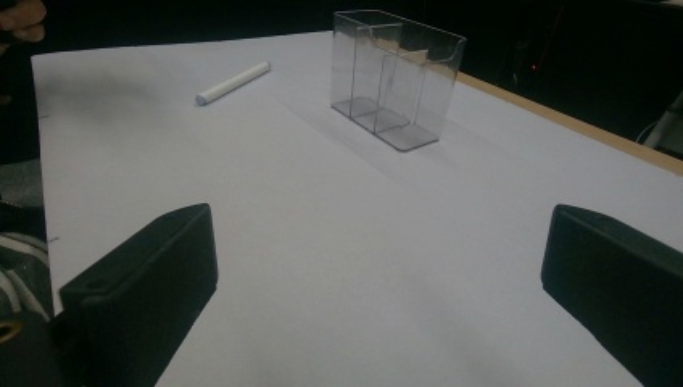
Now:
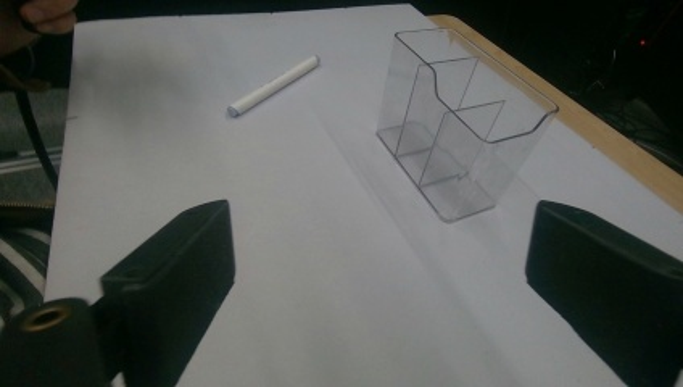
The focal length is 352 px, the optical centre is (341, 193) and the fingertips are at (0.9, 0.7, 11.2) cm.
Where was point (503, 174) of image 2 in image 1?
[435, 118]
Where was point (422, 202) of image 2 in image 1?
[380, 142]
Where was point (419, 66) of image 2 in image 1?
[357, 29]
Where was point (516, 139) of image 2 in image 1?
[440, 63]
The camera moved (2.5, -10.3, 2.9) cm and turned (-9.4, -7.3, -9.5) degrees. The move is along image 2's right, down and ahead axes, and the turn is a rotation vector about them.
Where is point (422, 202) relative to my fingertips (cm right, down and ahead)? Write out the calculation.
Same point in image 1: (380, 142)
Lens distortion: small
Corrected for the turn = (380, 142) rotated by (9.4, 7.3, 9.5) degrees = (442, 91)
Parallax in y = 91 - 202 = -111 px
Pixels from centre = 91 - 193 = -102 px
Depth = (focal length * move down - pixels from centre * move ahead) / parallax = (352 * (-10.3) - (-102) * 2.9) / (-111) = (-3625.6 - (-295.8)) / (-111) = -3329.8 / (-111) = 30.0 cm
Right of the camera = (x - centre x) * depth / focal length = (422 - 341) * 30.0 / 352 = 6.9 cm
Down from the camera = (y - centre y) * depth / focal length = (202 - 193) * 30.0 / 352 = 0.8 cm
Offset = (right, down, depth) - fingertips = (6.9, 0.8, 30.0) - (0.9, 0.7, 11.2) = (6.0, 0.1, 18.8) cm
Would the fingertips close on that exact spot? no
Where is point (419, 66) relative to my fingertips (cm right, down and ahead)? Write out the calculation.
Same point in image 1: (357, 29)
Lens distortion: small
Corrected for the turn = (357, 29) rotated by (9.4, 7.3, 9.5) degrees = (442, -42)
Parallax in y = -42 - 66 = -108 px
Pixels from centre = -42 - 193 = -235 px
Depth = (focal length * move down - pixels from centre * move ahead) / parallax = (352 * (-10.3) - (-235) * 2.9) / (-108) = (-3625.6 - (-681.5)) / (-108) = -2944.1 / (-108) = 27.3 cm
Right of the camera = (x - centre x) * depth / focal length = (419 - 341) * 27.3 / 352 = 6.0 cm
Down from the camera = (y - centre y) * depth / focal length = (66 - 193) * 27.3 / 352 = -9.8 cm
Offset = (right, down, depth) - fingertips = (6.0, -9.8, 27.3) - (0.9, 0.7, 11.2) = (5.1, -10.5, 16.1) cm
Would the fingertips close on that exact spot? no
